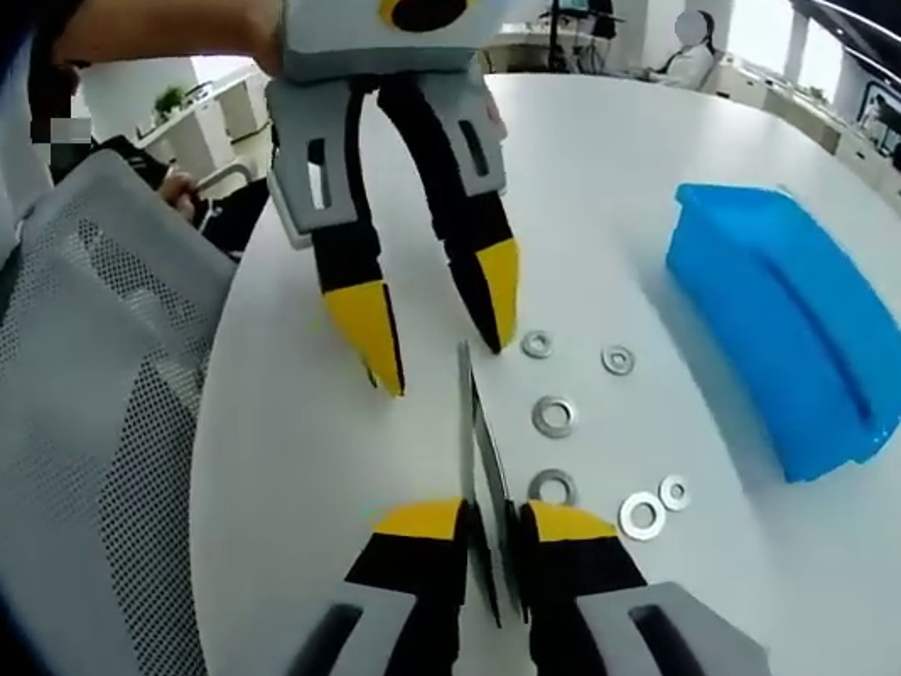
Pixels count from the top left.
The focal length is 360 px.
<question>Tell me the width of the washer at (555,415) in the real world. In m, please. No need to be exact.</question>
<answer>0.02 m</answer>
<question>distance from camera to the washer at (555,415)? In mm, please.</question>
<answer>146 mm</answer>
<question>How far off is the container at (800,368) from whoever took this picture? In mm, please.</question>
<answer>112 mm</answer>
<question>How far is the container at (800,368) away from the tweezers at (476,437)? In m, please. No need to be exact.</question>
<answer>0.14 m</answer>
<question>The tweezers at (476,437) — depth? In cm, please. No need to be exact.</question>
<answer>14 cm</answer>
